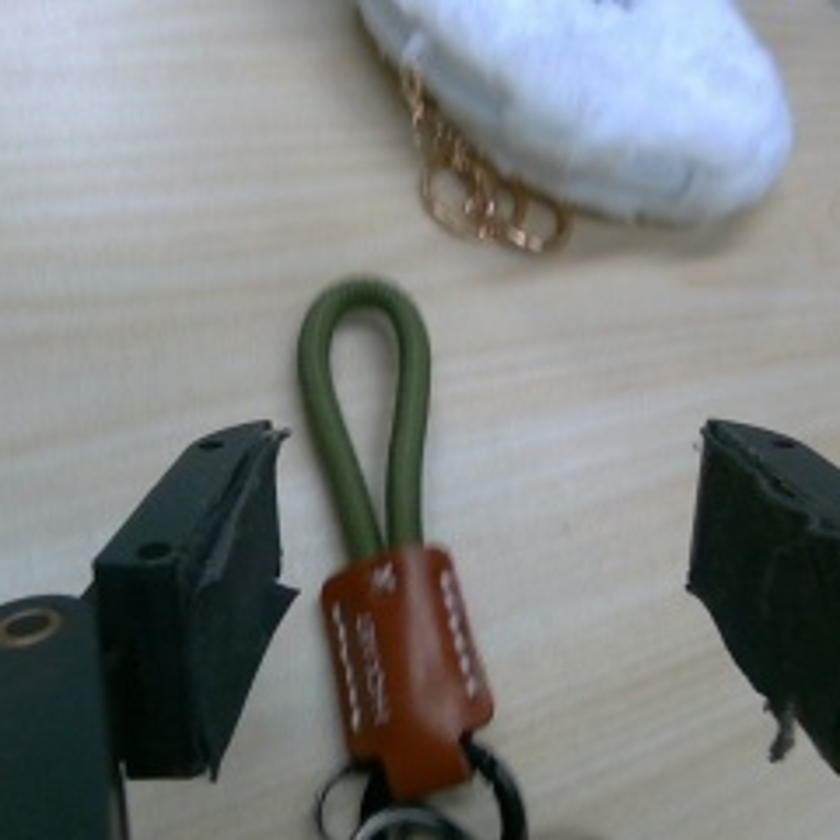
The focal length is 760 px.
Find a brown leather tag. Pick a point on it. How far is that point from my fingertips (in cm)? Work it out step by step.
Where the fingertips would meet: pixel (491, 470), depth ≈ 11.4 cm
Brown leather tag: pixel (407, 670), depth ≈ 12.7 cm
Ahead = object depth - fingertip depth = 12.7 - 11.4 = 1.3 cm
Right of the fingertips ≈ -1.3 cm
Down from the fingertips ≈ 3.4 cm
Distance = √(ahead² + right² + down²) = √(1.3² + (-1.3)² + 3.4²) = 3.9 cm
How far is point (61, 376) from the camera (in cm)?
14.8
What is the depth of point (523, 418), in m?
0.175
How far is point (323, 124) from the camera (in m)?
0.202
